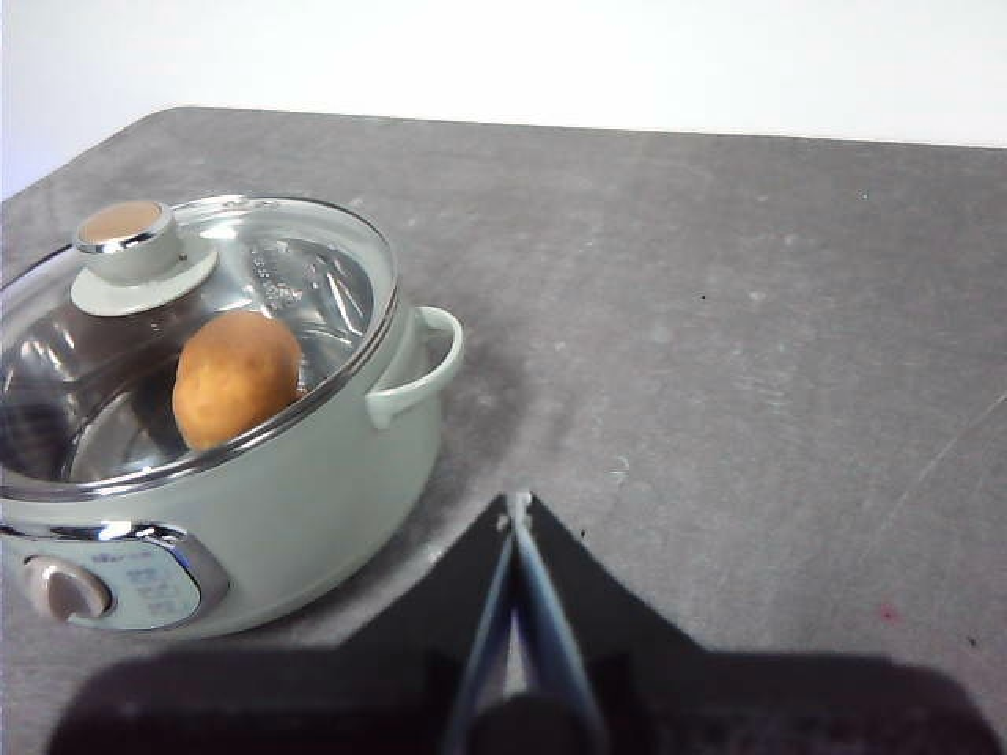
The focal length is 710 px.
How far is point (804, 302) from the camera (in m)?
0.54
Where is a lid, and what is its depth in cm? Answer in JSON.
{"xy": [85, 384], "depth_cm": 42.9}
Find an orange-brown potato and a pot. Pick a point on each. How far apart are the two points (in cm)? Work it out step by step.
Orange-brown potato: at (236, 378), depth: about 38.2 cm
Pot: at (142, 534), depth: about 29.9 cm
Offset across the image: about 6.5 cm
Depth offset = 38.2 - 29.9 = 8.3 cm
Distance = sqrt(offset across the image^2 + depth offset^2) = sqrt(6.5^2 + 8.3^2) = 10.5 cm
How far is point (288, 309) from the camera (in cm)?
44.6
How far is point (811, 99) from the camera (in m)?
0.71
